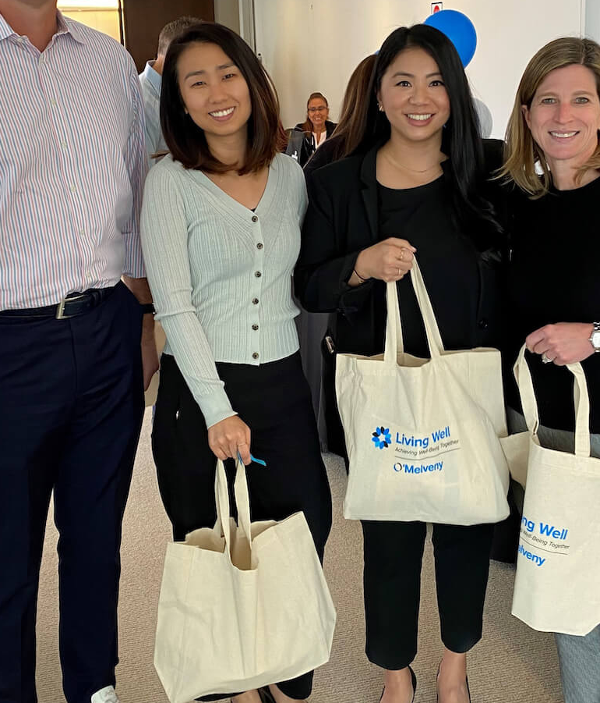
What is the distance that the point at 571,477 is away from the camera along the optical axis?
1.82 m

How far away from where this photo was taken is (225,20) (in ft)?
56.8

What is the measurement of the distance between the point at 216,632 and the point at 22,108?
112 cm

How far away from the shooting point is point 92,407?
2167 mm

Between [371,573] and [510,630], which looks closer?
[371,573]

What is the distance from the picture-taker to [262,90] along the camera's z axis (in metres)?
2.00

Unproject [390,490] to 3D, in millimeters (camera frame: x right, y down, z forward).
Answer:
(190, 289, 2042)

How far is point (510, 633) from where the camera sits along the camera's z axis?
2.90 m

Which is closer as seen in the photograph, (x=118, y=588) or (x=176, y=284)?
(x=176, y=284)

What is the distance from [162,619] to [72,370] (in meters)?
0.54

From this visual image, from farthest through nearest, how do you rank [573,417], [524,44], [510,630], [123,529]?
[524,44]
[123,529]
[510,630]
[573,417]

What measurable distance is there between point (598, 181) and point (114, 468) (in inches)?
48.4

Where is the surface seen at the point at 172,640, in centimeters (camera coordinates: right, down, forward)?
(-26, 58, 199)

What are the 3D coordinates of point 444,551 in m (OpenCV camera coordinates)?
(0.33, 0.46, 2.23)

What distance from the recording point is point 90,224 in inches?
81.1

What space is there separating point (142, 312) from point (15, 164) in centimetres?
47

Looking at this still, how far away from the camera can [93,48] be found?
84.8 inches

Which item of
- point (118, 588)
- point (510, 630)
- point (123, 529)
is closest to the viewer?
point (118, 588)

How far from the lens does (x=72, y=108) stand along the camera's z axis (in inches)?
80.9

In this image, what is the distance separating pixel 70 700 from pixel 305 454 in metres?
0.92

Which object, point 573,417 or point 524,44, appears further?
point 524,44

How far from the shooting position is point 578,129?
1837 millimetres

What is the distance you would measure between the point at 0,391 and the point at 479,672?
1.53 metres
